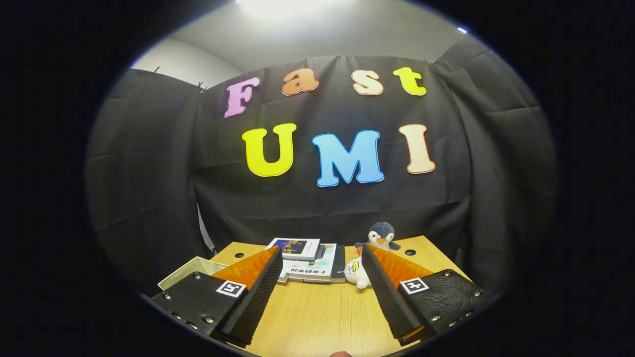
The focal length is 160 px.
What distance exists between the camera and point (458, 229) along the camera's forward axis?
67.6 cm

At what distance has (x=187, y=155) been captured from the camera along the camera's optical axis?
32.64 inches

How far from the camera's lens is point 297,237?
0.88 metres

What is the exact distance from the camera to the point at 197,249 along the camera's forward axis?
0.81 m

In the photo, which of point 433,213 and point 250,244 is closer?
point 433,213

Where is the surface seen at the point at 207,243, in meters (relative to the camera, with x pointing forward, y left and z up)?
(0.947, 0.889, -0.518)

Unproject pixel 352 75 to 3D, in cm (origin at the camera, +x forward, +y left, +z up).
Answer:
(74.5, -18.2, 74.9)

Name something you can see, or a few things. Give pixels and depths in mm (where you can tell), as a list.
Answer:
- small penguin plush [381,235]: 543 mm
- wooden table [317,312]
- pale open box [191,271]
- white plush toy [355,272]: 462 mm

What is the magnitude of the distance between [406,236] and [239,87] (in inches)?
59.89

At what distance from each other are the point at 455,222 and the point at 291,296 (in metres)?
0.92

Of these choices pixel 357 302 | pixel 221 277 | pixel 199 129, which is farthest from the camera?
pixel 199 129

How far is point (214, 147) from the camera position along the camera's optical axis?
0.88 meters

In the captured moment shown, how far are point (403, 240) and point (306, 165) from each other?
26.94 inches

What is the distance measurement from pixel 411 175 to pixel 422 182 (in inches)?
3.03

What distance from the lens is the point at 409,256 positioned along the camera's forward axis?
0.58 meters

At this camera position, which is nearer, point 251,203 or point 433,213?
point 433,213

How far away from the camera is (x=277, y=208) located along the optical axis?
881mm

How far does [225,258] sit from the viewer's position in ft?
2.24
